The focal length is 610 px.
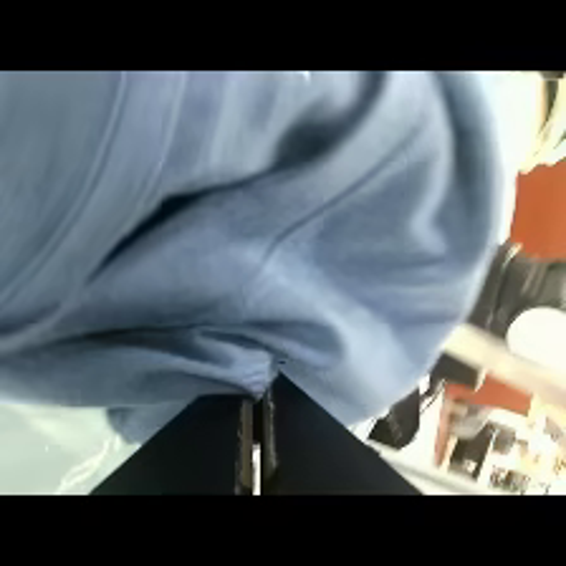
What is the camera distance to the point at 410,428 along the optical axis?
57.2 cm

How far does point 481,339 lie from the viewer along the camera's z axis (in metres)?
0.460
